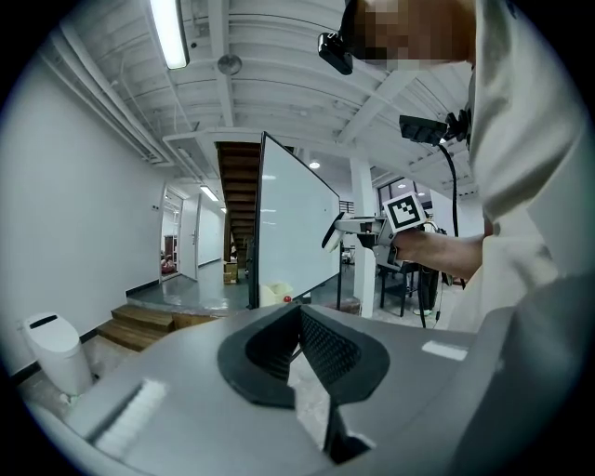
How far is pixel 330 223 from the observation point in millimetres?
1309

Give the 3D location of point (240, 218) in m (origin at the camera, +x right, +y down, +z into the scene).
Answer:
(-1.375, -0.409, 3.247)

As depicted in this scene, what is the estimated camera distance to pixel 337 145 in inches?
75.39

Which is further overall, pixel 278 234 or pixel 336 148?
pixel 336 148

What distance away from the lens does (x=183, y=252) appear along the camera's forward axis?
115.11 inches

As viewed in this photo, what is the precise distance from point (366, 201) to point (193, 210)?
3622 mm

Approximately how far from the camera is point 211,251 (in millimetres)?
3780

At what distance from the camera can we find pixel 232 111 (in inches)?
52.13

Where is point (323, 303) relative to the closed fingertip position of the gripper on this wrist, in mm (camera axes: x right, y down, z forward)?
(378, 926, 1781)

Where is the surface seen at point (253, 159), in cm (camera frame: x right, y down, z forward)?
(-77.7, -135.7, 225.4)

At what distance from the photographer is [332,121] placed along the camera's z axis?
168.8 cm

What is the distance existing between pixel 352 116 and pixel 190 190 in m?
4.032

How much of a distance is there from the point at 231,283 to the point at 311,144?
3.083 metres

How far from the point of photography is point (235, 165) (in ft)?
7.481

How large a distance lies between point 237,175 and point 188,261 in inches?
92.19

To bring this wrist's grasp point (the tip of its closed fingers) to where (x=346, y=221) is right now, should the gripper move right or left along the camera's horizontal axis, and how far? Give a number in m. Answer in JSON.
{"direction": "right", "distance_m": 0.106}

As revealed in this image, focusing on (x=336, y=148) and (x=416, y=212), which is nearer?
(x=416, y=212)

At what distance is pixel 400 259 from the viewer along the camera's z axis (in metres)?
0.267

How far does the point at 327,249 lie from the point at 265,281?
1.223 feet

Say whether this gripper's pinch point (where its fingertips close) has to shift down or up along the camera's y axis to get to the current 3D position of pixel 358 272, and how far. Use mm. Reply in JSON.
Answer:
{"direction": "down", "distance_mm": 526}

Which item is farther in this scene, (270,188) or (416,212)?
(270,188)

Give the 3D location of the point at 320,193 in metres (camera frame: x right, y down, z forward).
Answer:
(0.193, -0.352, 1.137)

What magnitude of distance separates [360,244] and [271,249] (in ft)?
5.769

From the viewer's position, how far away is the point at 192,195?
2.959m

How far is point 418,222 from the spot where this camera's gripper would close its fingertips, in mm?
252

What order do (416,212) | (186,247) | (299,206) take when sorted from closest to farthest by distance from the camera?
(416,212) < (299,206) < (186,247)

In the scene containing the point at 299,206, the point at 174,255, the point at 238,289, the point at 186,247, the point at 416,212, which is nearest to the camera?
the point at 416,212
